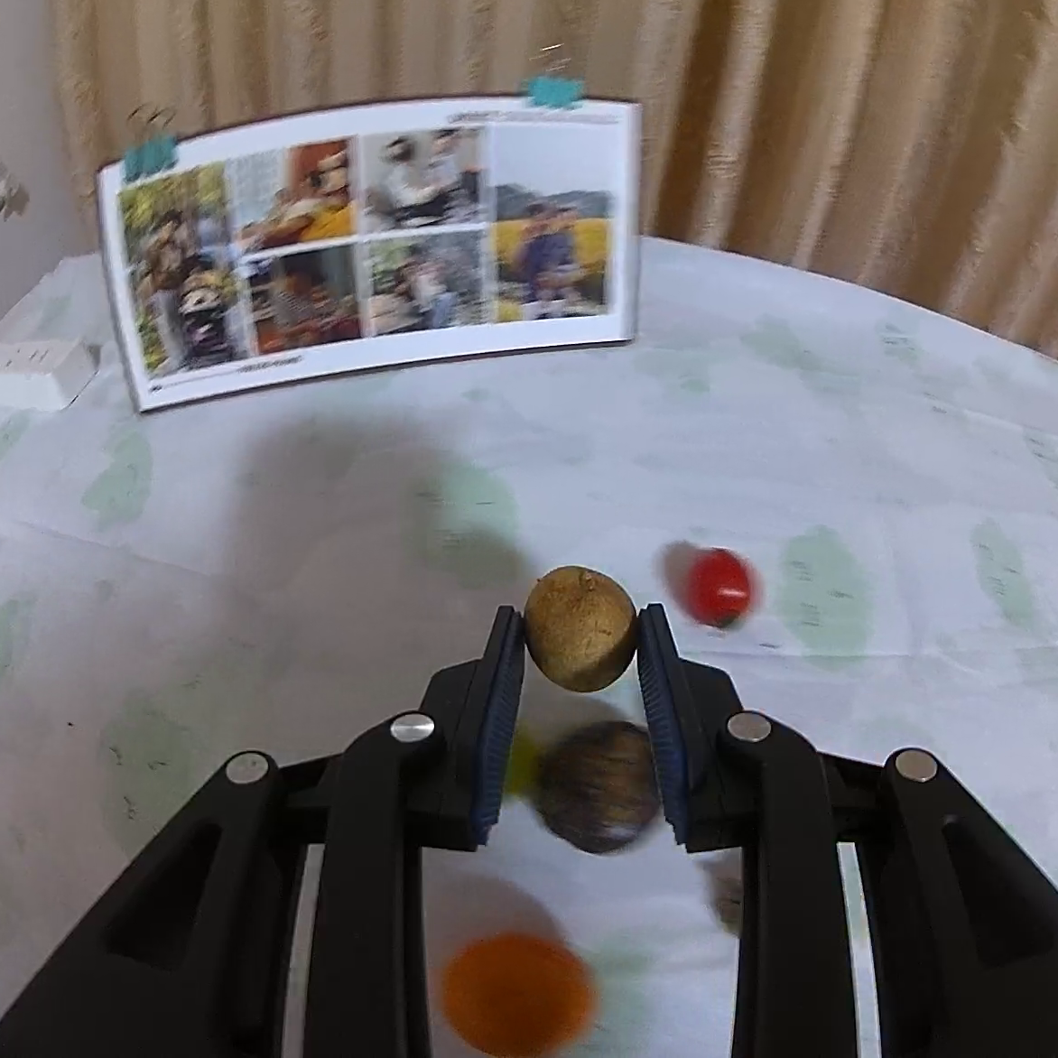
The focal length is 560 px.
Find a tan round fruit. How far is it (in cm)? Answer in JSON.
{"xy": [582, 626], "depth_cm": 12.0}
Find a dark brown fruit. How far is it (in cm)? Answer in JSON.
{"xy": [598, 788], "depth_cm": 13.6}
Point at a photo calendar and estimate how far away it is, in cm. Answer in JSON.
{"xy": [379, 246], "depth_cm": 24.9}
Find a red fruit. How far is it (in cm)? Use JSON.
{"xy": [719, 587], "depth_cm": 18.8}
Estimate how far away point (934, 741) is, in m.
0.169
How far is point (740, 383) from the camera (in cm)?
30.8
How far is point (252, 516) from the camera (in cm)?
20.9
